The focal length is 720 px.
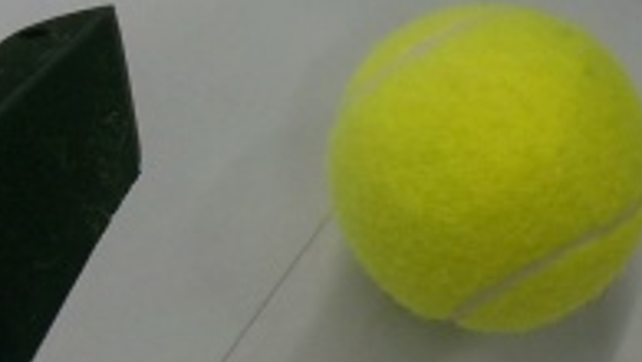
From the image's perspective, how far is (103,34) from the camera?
0.293 feet

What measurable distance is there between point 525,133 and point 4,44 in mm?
77

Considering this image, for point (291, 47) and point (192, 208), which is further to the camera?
point (291, 47)

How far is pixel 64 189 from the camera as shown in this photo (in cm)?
8.3

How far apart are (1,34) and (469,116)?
0.488 feet

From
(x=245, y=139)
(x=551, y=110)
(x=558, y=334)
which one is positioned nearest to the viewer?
(x=551, y=110)

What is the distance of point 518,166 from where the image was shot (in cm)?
11.7

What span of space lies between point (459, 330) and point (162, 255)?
0.236 ft

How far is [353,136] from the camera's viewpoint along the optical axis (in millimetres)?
134

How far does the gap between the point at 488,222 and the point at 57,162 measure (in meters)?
0.069

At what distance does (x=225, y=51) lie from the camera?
20.4 centimetres

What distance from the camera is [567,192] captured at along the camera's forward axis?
0.118 metres

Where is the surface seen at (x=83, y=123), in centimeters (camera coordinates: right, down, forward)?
(-2.7, -0.7, 8.6)

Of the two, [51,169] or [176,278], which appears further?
[176,278]

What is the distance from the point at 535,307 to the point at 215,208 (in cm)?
8.5

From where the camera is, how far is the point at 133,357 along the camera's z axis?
168 mm

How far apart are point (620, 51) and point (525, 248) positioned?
0.353 ft

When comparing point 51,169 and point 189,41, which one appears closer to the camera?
point 51,169

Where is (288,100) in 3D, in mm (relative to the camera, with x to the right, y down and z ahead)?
(-8, -22, 196)

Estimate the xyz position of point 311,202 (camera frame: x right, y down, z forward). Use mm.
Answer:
(-2, 5, 183)

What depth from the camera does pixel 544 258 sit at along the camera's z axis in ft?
0.400

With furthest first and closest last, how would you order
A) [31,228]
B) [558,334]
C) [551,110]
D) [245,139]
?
[245,139] > [558,334] > [551,110] > [31,228]

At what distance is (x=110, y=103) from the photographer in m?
0.092
